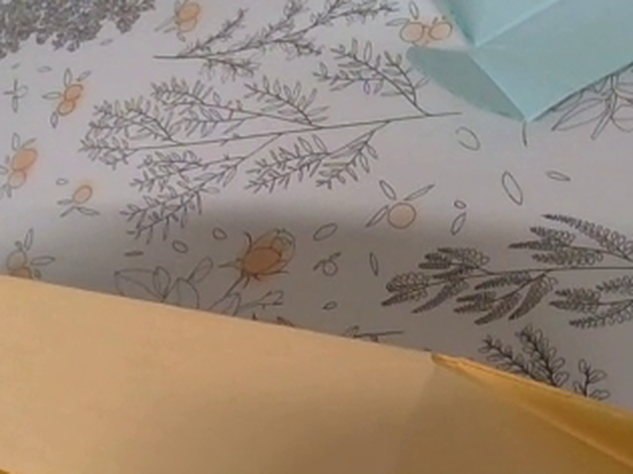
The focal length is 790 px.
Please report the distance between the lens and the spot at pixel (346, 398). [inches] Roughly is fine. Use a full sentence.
In camera coordinates, the spot at pixel (346, 398) has a depth of 5 in.
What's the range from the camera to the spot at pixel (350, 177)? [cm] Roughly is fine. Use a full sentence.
From where the picture was taken, the spot at pixel (350, 177) is about 27 cm away.
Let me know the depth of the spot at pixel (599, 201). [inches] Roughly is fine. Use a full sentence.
Measured from the camera, the spot at pixel (599, 201) is 9 in away.
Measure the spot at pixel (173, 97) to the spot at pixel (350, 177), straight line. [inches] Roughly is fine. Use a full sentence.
The distance of the spot at pixel (173, 97) from the spot at pixel (350, 177) is about 4 in.
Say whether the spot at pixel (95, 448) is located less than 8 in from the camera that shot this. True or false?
true
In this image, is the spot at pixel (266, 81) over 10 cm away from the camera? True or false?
true
